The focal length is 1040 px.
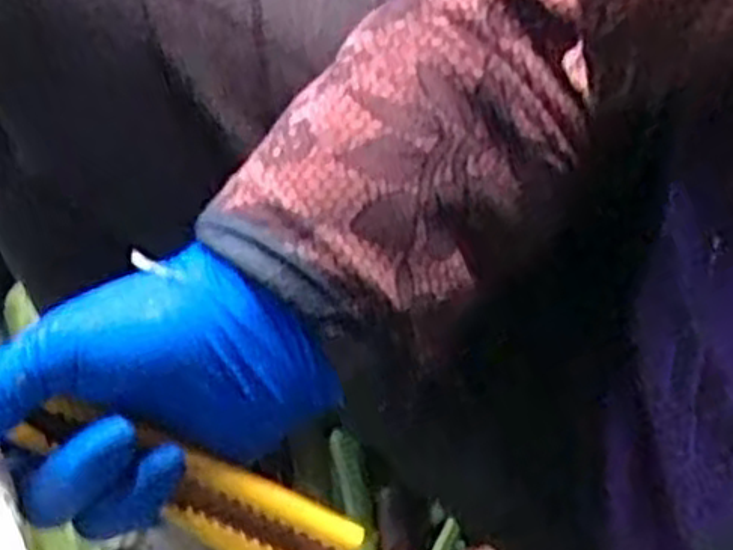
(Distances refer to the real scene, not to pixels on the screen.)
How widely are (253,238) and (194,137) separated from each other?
0.291 feet

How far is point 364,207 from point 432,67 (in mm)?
51

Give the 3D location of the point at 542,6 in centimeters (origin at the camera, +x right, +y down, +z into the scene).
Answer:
(5.5, -8.5, 35.3)

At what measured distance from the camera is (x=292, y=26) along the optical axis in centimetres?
41.5

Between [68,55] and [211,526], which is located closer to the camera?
[211,526]

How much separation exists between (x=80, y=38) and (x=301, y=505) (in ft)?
0.626

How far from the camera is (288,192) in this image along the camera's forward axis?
33.1 centimetres

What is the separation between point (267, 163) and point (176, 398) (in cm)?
8.2

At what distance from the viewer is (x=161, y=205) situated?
1.334 ft

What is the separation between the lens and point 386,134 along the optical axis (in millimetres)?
336

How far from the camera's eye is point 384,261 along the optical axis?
1.092ft

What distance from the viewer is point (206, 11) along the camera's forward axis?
1.317ft

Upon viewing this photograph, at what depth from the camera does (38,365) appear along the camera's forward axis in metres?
0.311

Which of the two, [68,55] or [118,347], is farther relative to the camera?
[68,55]

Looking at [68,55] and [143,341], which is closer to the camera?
[143,341]

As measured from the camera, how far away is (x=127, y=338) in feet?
1.034

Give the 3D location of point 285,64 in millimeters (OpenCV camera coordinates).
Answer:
(-33, -81, 412)

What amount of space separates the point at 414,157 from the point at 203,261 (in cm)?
7.4

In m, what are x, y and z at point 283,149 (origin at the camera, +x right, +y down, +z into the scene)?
(-0.028, -0.040, 0.342)

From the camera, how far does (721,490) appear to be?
13.18 inches

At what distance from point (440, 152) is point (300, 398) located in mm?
91
